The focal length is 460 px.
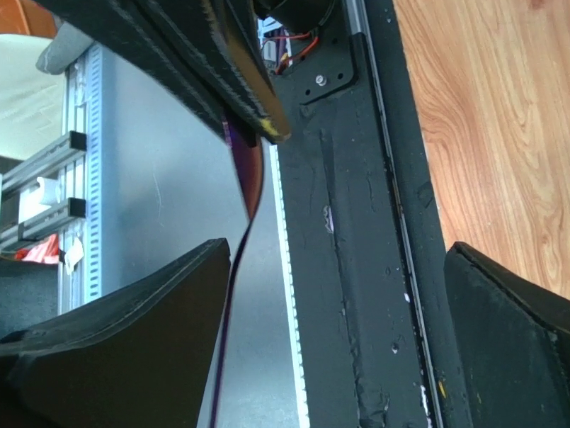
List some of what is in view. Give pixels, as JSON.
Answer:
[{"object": "handle", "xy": [235, 267]}]

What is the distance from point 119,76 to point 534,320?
2.495 feet

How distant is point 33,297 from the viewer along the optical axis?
2.673 feet

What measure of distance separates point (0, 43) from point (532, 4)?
1.42m

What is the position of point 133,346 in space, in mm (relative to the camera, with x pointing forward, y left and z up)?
(88, 27, -24)

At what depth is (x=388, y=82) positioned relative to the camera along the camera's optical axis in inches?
16.32

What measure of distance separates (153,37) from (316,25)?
37.9 centimetres

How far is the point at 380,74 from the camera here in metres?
0.42

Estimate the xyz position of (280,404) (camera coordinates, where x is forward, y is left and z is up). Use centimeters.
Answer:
(44.3, 0.3, -18.1)

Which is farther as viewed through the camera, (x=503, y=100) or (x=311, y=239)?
(x=311, y=239)

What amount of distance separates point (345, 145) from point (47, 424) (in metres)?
0.39

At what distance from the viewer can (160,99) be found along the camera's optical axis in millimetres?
654

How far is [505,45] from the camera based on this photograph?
342 millimetres

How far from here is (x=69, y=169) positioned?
2.589 ft

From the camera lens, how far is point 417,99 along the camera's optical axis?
1.274ft

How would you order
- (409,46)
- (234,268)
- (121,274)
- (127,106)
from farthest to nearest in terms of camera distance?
(127,106)
(121,274)
(234,268)
(409,46)

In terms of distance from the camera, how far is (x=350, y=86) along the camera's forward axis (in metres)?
0.43

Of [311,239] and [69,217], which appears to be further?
[69,217]
